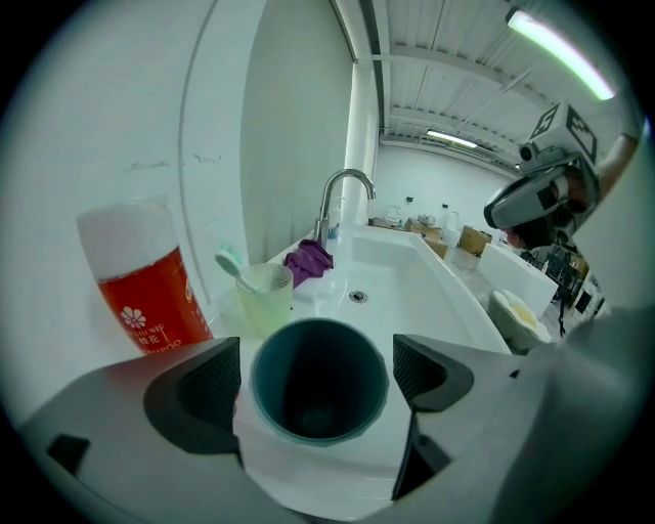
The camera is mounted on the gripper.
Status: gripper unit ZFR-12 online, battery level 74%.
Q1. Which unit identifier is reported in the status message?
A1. The reported unit identifier is ZFR-12.

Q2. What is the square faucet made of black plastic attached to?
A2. The faucet is curved and metallic, beside the sink.

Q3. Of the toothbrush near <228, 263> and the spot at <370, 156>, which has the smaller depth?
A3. toothbrush near <228, 263>

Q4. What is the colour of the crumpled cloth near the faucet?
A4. The crumpled cloth is purple.

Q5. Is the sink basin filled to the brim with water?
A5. No, the sink basin is not filled with water.

